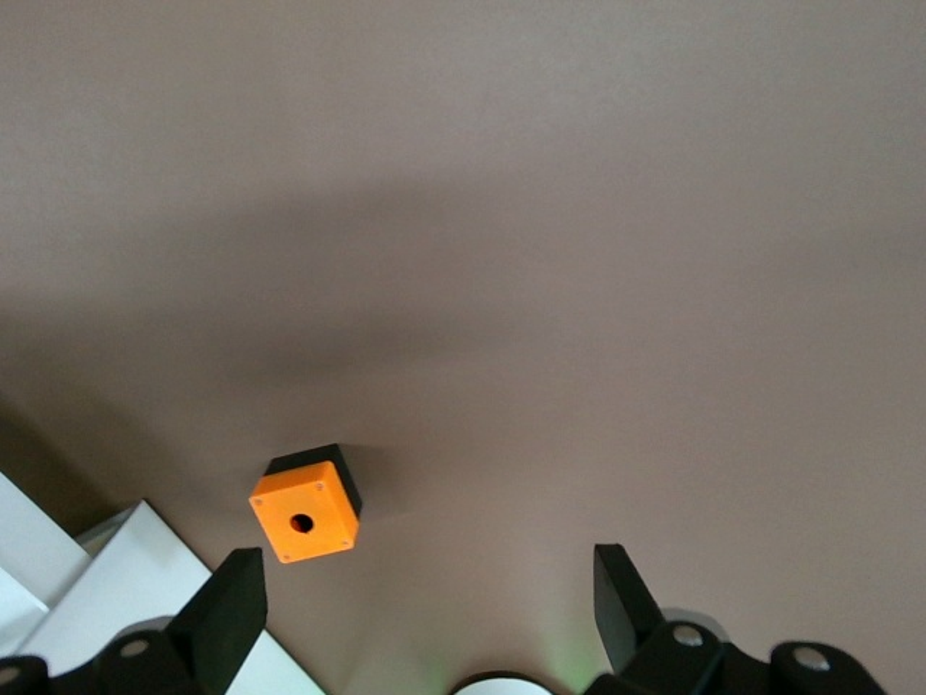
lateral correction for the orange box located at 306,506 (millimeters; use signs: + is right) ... -129
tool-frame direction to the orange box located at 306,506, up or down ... down
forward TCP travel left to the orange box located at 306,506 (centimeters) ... 32
